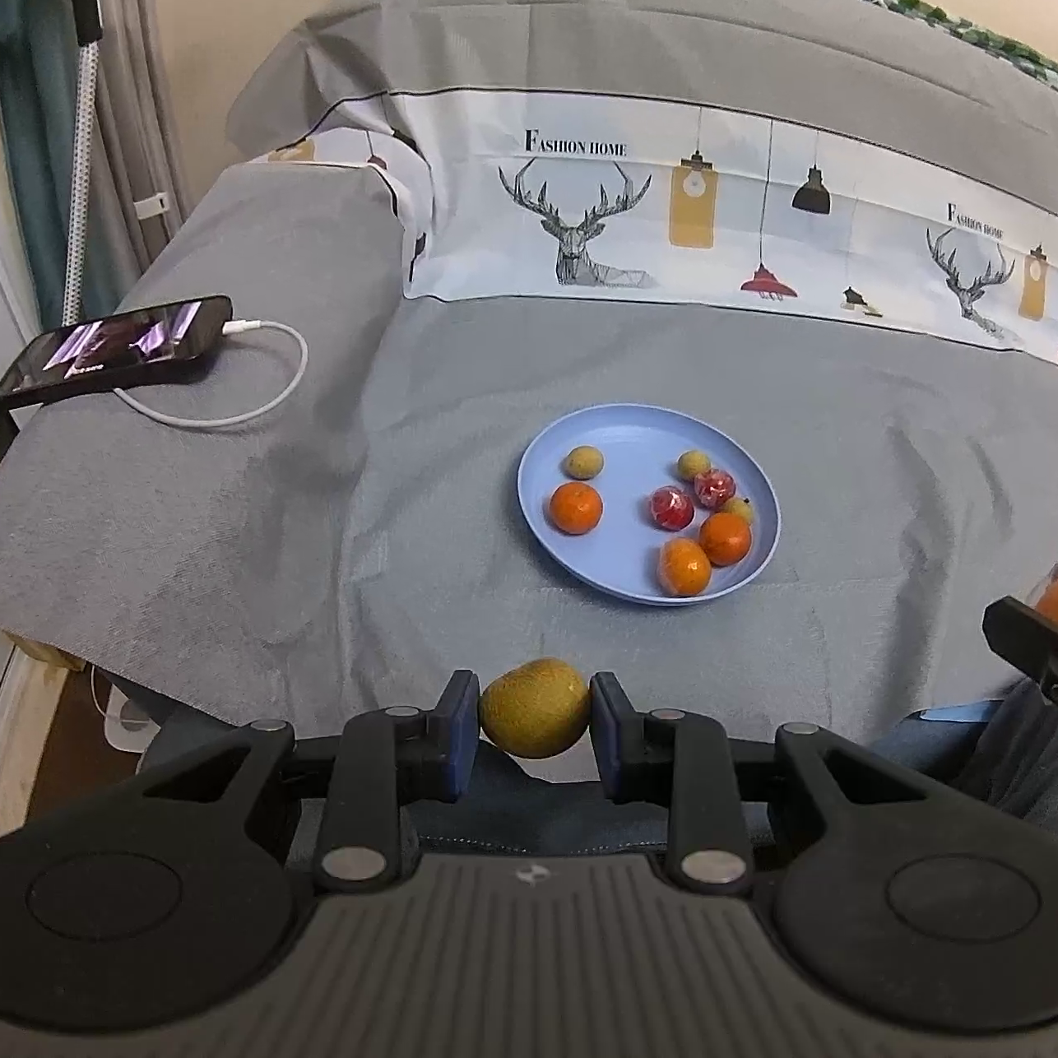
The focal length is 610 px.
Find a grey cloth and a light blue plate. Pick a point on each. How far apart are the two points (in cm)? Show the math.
Grey cloth: pixel (813, 57), depth ≈ 54.6 cm
Light blue plate: pixel (639, 439), depth ≈ 50.0 cm
Difference across the image ≈ 60.6 cm
Depth difference = 54.6 - 50.0 = 4.6 cm
Distance = sqrt(difference across the image^2 + depth difference^2) = sqrt(60.6^2 + 4.6^2) = 60.8 cm
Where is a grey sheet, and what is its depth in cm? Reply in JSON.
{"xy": [306, 565], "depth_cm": 34.0}
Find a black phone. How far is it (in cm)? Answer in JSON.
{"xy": [164, 343], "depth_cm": 29.0}
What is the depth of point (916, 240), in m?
0.684
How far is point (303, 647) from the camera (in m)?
0.308
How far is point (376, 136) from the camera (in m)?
0.588
